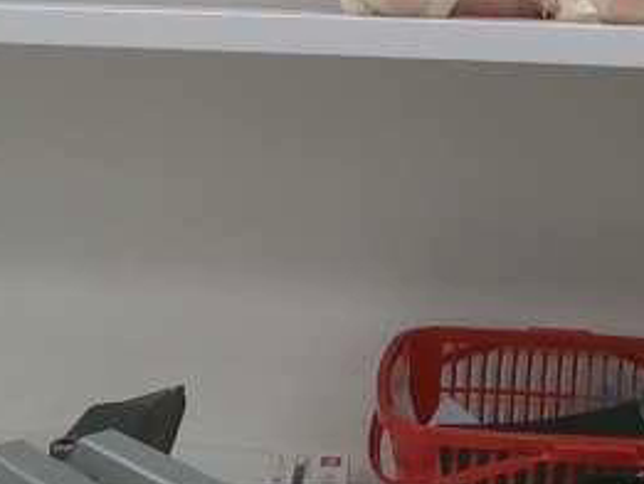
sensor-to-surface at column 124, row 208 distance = 738 mm.
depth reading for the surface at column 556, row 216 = 693 mm.
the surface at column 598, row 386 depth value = 707 mm.
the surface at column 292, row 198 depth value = 718 mm.
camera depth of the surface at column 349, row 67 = 687 mm.
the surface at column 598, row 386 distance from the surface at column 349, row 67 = 296 mm.
